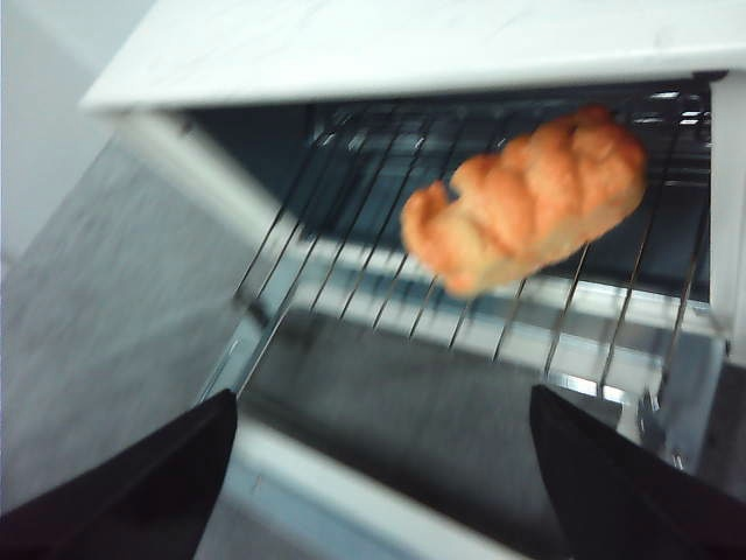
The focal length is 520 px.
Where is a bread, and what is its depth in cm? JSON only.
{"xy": [563, 181], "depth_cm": 20.9}
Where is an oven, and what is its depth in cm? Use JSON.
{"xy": [381, 385], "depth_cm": 34.4}
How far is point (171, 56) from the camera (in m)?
0.242
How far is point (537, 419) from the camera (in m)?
0.116
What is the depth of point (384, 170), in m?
0.412
